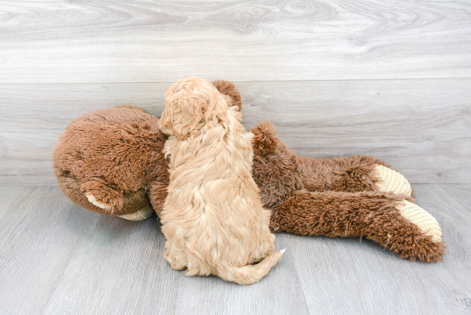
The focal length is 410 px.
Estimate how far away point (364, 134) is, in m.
0.786
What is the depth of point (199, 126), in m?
0.584
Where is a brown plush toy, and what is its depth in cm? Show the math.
Pixel: (283, 181)
Edges: (55, 146), (436, 221)
Apparent size = sqrt((436 - 55)**2 + (221 - 146)**2) = 388 px
Actual size ~ 61.9 cm
Depth = focal length * actual size / apparent size = 410 * 61.9 / 388 = 65.4 cm
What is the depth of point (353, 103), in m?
0.758
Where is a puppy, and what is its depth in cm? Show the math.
Pixel: (211, 188)
Edges: (188, 77), (231, 281)
Apparent size = sqrt((231 - 188)**2 + (281 - 77)**2) = 208 px
Actual size ~ 29.0 cm
Depth = focal length * actual size / apparent size = 410 * 29.0 / 208 = 57.2 cm
